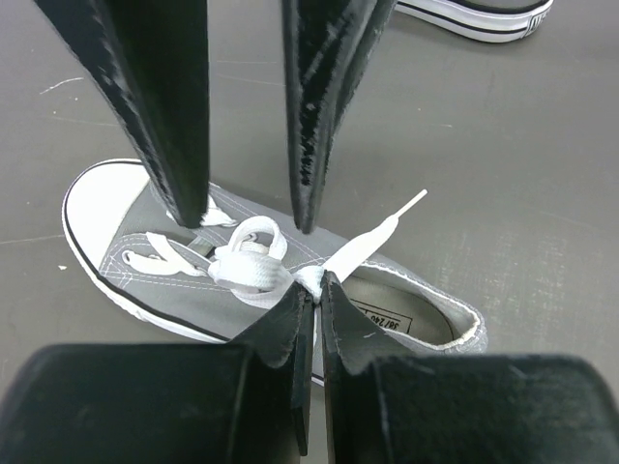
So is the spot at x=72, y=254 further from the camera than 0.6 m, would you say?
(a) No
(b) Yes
a
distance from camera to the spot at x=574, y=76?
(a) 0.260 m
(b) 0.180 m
a
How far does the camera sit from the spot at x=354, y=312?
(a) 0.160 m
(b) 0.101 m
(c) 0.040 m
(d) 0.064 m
b
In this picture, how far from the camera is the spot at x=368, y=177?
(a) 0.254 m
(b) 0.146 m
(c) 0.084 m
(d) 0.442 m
a
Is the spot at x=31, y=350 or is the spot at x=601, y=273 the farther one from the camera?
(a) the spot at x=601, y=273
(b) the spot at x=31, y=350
b
